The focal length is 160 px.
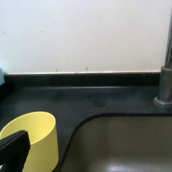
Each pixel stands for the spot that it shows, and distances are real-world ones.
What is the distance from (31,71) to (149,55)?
0.389 metres

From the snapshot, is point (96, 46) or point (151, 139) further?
point (96, 46)

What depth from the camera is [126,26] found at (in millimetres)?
442

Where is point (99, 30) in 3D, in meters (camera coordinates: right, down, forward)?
(0.040, -0.162, 0.460)

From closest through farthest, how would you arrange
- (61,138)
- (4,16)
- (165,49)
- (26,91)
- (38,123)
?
(38,123), (61,138), (165,49), (4,16), (26,91)

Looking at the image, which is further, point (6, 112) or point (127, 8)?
point (6, 112)

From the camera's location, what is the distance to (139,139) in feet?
1.330

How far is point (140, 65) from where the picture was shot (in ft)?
1.587

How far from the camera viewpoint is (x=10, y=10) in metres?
0.477

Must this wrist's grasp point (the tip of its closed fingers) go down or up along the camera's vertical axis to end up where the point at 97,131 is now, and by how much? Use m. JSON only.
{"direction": "down", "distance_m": 0.080}

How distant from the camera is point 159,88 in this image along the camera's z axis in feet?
1.302

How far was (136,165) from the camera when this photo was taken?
16.43 inches

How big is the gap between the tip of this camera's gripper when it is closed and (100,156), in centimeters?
35.9

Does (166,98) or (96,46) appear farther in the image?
(96,46)

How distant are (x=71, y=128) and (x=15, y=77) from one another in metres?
0.306

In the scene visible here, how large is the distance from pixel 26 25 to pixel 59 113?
0.283 metres

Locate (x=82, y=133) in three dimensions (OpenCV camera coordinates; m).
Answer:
(-0.007, 0.111, 0.367)

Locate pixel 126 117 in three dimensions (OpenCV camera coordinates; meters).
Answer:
(0.102, 0.080, 0.385)

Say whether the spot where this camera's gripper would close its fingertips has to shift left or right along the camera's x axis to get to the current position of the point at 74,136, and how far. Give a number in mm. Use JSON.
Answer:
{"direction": "left", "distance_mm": 35}

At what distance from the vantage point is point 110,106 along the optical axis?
425 mm

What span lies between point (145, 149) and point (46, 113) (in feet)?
0.986

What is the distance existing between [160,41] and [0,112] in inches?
19.64

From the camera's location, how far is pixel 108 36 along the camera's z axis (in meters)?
0.463

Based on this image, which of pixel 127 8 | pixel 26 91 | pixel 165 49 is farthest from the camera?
pixel 26 91

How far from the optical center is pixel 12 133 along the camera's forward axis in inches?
10.02

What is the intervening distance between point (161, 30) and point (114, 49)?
14.6 cm

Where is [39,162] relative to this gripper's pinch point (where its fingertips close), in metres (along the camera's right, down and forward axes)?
(-0.079, 0.075, 0.137)
